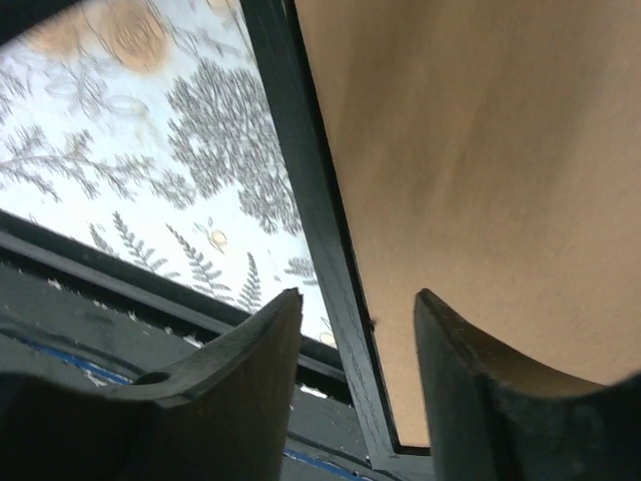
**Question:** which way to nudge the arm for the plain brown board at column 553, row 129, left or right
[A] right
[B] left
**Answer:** A

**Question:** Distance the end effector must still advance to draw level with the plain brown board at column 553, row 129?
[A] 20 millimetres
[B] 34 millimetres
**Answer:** B

